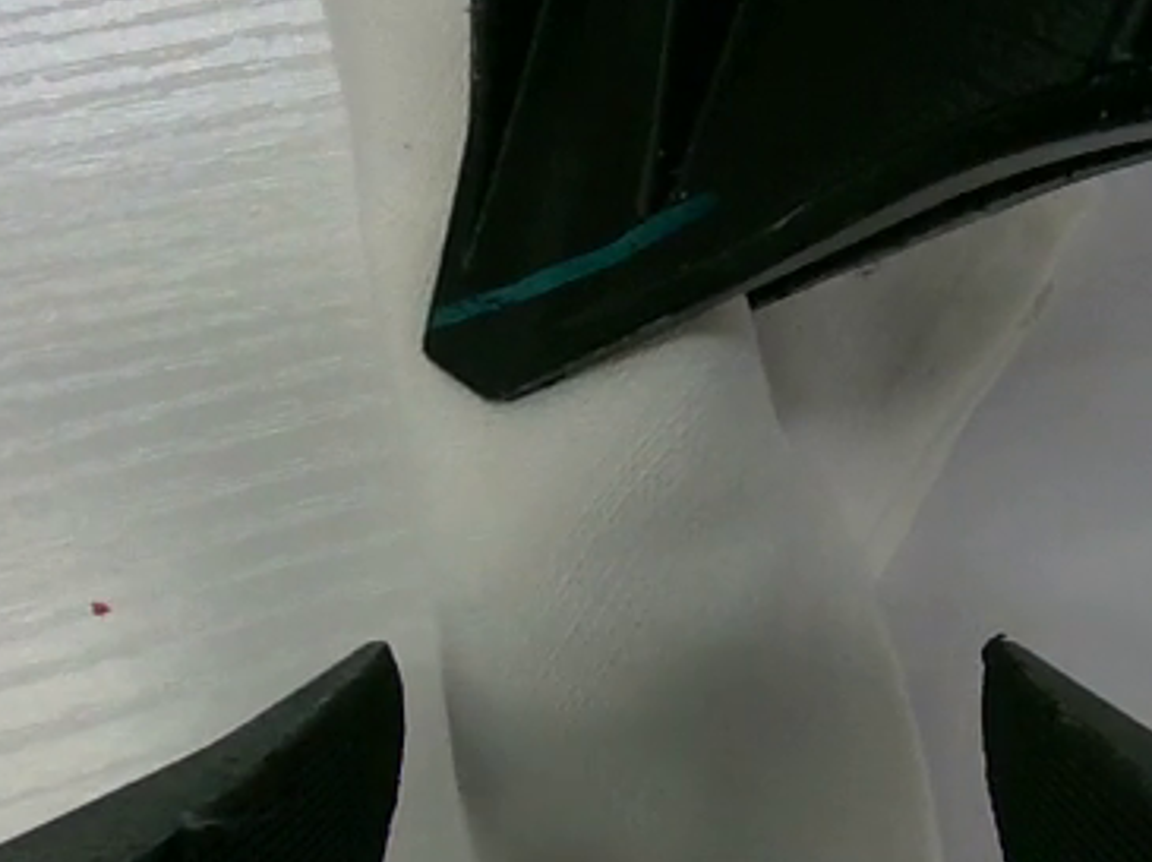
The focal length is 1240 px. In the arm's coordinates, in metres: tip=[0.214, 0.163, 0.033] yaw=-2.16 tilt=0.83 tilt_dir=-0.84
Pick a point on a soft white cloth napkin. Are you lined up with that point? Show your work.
Soft white cloth napkin: pixel (661, 535)
Where the gripper would land, going straight down: (665, 655)
Offset right in the picture ≈ -0.001 m
Offset up in the picture ≈ 0.015 m
Picture right, in the arm's axes = (cos(yaw), sin(yaw)) = (cos(-2.16), sin(-2.16)) = (-0.556, -0.831)
Picture up, in the arm's axes = (-sin(yaw), cos(yaw)) = (0.831, -0.556)
Move = offset right × picture right + offset up × picture up = -0.001 × (-0.556, -0.831) + 0.015 × (0.831, -0.556) = (0.013, -0.008) m
Target = tip + move = (0.214, 0.163) + (0.013, -0.008) = (0.227, 0.155) m
Distance to move = √(0.013² + (-0.008)²) = 0.015 m
Lined up (within 0.02 m)? 0.015 < 0.02, so yes
